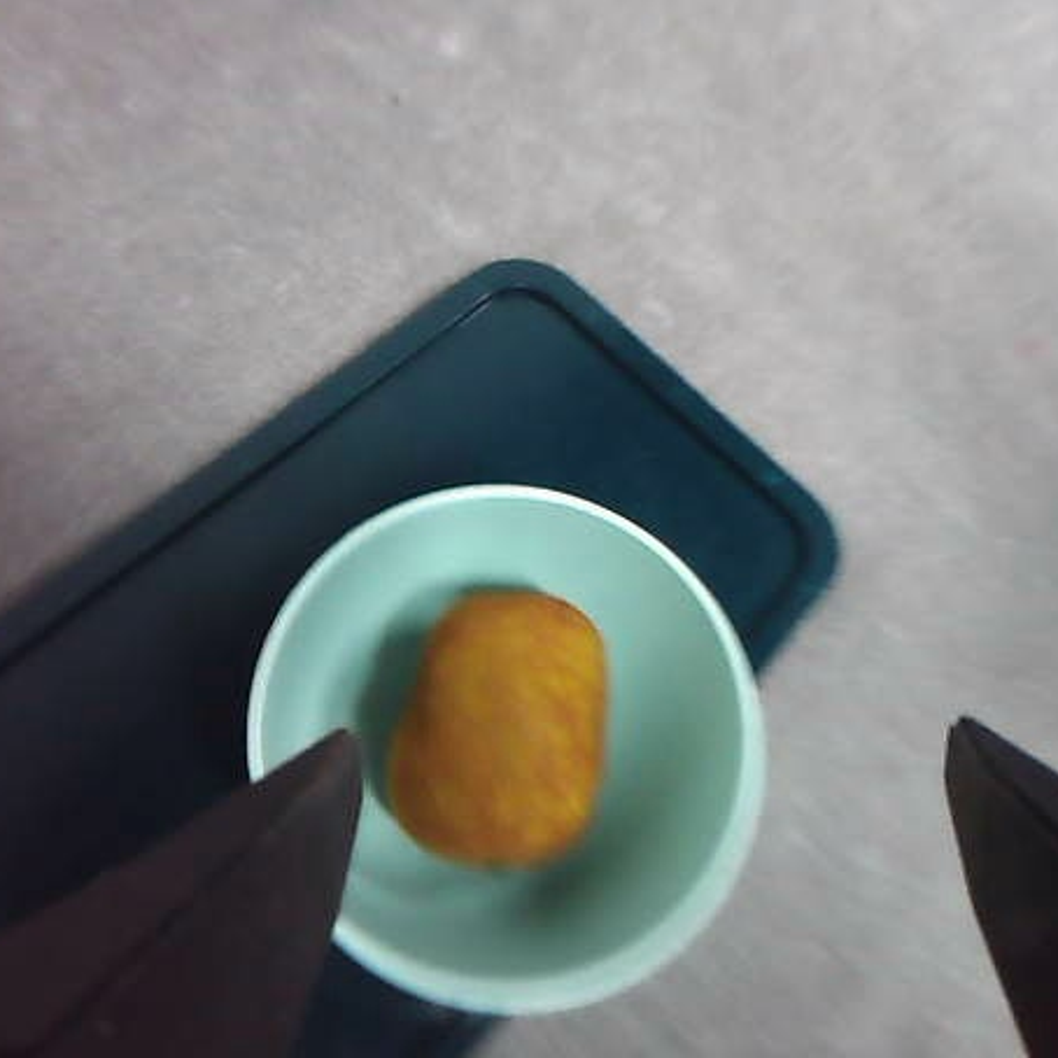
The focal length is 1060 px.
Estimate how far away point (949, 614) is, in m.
0.376
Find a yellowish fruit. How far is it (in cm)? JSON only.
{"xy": [499, 728], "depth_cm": 26.1}
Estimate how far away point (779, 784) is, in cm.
32.9
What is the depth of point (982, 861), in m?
0.111
